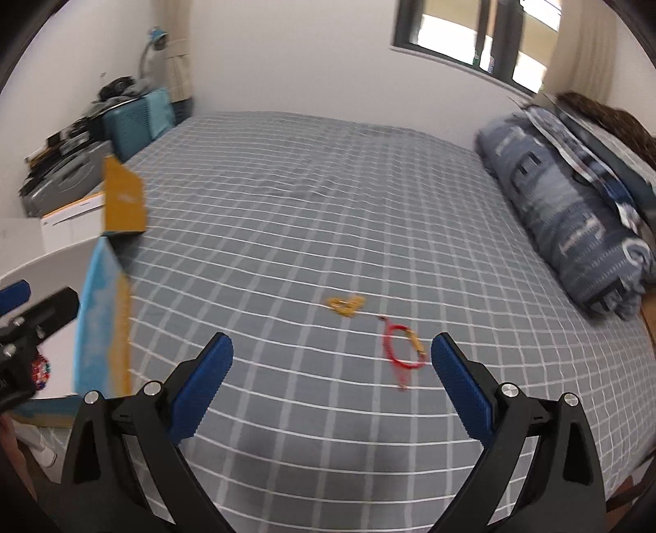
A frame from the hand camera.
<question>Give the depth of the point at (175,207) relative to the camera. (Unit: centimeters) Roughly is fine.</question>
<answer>Depth: 51 centimeters.</answer>
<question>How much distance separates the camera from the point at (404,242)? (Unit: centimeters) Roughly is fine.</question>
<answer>Somewhere near 50 centimeters.</answer>
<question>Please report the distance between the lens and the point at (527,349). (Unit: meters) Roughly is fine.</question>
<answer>0.31 meters, roughly.</answer>
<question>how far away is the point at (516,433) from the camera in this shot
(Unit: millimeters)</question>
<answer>44 millimeters from the camera.</answer>
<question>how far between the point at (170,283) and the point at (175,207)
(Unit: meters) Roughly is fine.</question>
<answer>They're about 0.27 meters apart.</answer>
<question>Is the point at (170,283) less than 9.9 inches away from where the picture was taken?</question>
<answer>no</answer>
